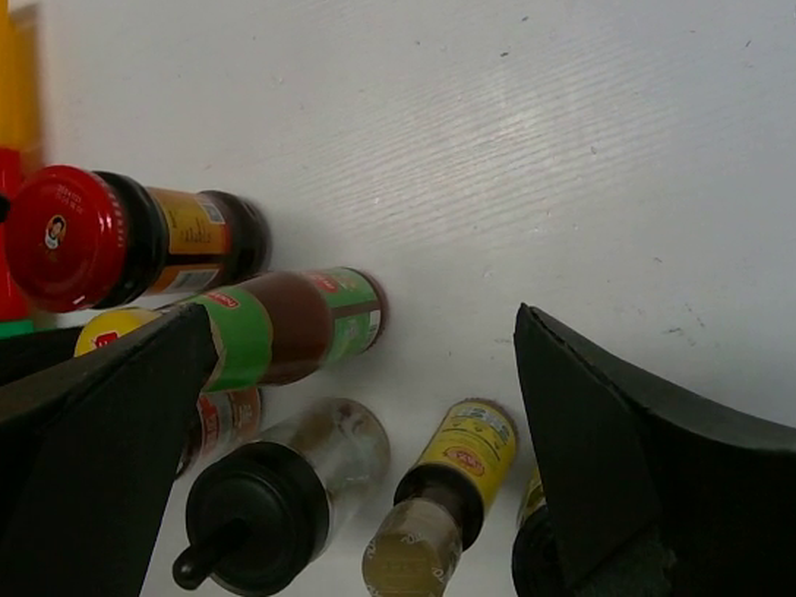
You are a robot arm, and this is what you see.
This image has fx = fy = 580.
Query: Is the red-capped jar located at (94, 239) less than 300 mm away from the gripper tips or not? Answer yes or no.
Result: yes
